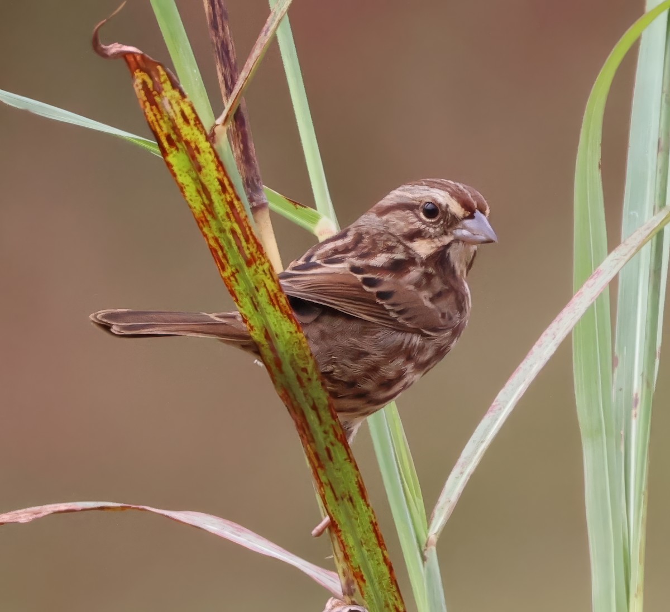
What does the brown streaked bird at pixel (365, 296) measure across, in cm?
5.7 centimetres

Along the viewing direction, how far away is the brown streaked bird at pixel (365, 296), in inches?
16.1 inches

